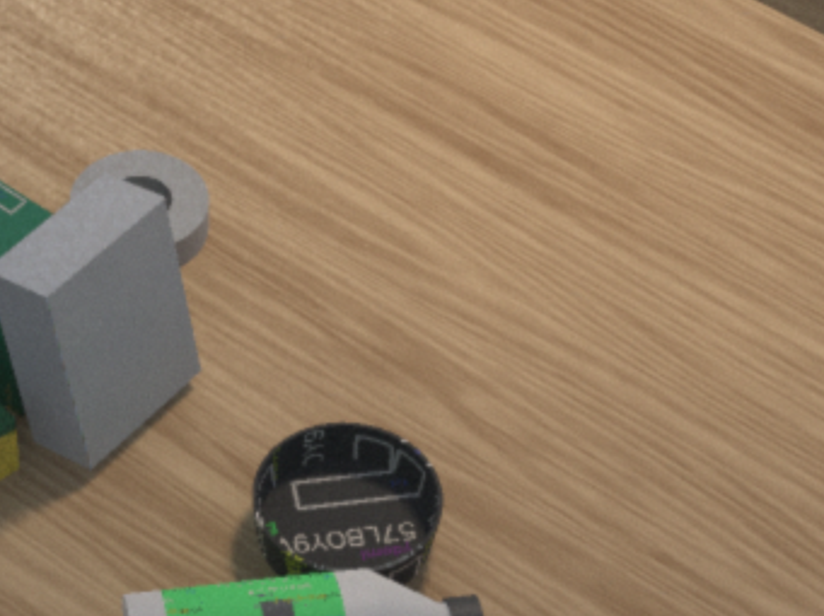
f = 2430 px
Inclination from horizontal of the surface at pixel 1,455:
90 deg
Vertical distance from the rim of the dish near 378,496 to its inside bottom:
21 millimeters
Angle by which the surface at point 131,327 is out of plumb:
13 deg
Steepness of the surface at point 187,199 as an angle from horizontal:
0 deg
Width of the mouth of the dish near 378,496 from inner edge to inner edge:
79 millimeters
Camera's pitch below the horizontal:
48 deg
